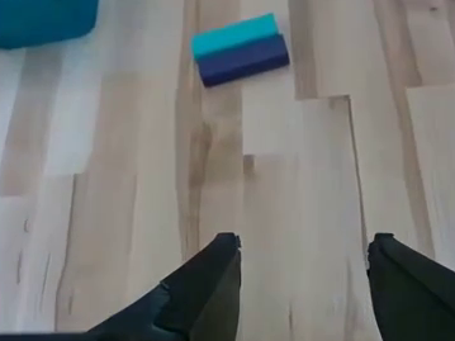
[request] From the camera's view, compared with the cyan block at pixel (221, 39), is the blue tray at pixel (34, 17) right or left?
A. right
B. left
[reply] B. left
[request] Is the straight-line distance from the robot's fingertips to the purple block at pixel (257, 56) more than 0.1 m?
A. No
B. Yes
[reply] B. Yes
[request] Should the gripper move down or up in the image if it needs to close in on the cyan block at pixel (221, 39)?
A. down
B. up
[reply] B. up
